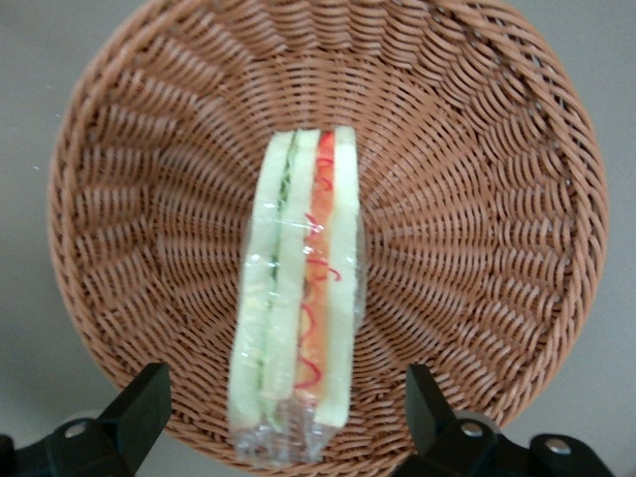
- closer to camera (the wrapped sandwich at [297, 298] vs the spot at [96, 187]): the wrapped sandwich at [297, 298]
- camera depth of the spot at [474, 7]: 18 cm
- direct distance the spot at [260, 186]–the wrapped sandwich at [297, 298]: 6 cm
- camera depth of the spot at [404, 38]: 21 cm
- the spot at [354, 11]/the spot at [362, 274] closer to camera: the spot at [354, 11]
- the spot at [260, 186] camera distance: 20 cm
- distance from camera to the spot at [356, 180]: 19 cm
